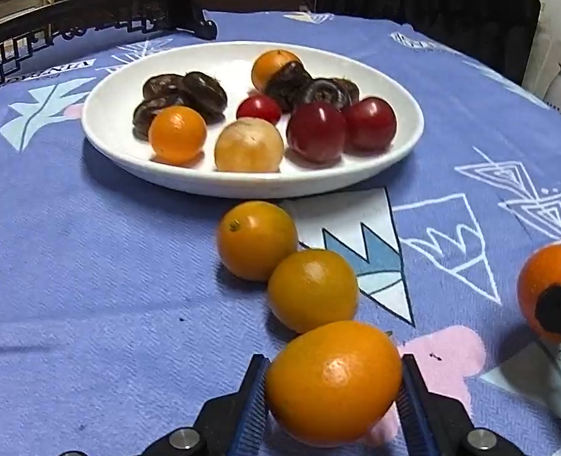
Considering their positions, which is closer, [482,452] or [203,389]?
[482,452]

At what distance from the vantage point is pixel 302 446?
120mm

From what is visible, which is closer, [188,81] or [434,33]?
[188,81]

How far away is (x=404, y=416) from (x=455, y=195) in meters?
0.195

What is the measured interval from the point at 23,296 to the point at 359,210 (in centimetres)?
19.6

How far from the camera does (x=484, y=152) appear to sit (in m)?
0.312

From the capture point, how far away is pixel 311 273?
0.479ft

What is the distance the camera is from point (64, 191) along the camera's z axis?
22.9 cm

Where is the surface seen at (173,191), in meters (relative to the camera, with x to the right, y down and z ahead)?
(-0.065, -0.023, 0.230)

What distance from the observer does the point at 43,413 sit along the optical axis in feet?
0.399

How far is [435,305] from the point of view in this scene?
0.578ft

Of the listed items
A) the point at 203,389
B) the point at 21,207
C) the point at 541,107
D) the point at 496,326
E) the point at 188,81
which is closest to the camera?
the point at 203,389

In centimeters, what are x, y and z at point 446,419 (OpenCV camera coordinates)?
(3.9, 4.5, 7.8)

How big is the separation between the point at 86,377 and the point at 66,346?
0.064ft

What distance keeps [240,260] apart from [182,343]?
1.69 inches

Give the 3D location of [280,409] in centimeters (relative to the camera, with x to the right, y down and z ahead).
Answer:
(-0.1, 4.8, 9.5)

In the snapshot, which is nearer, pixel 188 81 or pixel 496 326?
pixel 496 326

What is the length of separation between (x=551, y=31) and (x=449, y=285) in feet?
5.753

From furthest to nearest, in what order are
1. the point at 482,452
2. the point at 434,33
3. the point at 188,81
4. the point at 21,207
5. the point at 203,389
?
1. the point at 434,33
2. the point at 188,81
3. the point at 21,207
4. the point at 203,389
5. the point at 482,452

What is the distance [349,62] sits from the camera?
355 millimetres

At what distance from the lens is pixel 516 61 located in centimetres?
135.1

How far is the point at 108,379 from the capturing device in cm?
13.7

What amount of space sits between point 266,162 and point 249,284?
0.242ft
